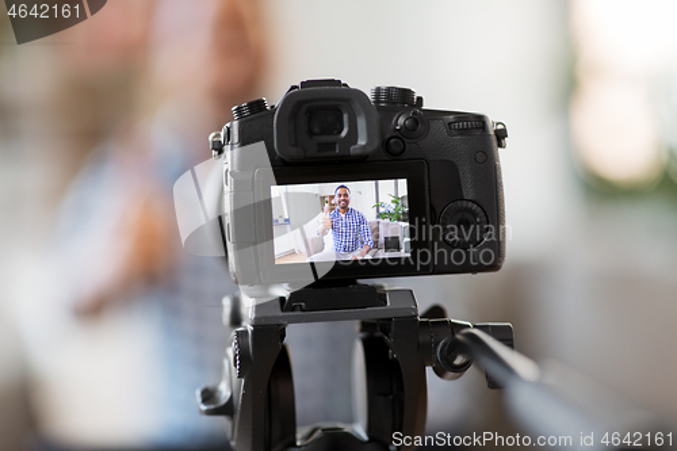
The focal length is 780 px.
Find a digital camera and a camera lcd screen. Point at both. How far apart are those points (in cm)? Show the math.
Digital camera: at (359, 186), depth ≈ 36.1 cm
Camera lcd screen: at (340, 221), depth ≈ 36.1 cm
Gap in the image plane ≈ 1.9 cm
Depth gap = 36.1 − 36.1 = 0.0 cm
Straight-line distance = √(gap in the image plane² + depth gap²) = √(1.9² + 0.0²) = 1.9 cm
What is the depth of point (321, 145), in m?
0.356
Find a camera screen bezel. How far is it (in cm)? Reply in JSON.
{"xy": [339, 178], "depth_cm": 35.7}
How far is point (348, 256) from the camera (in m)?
0.366
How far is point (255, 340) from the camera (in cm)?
36.9
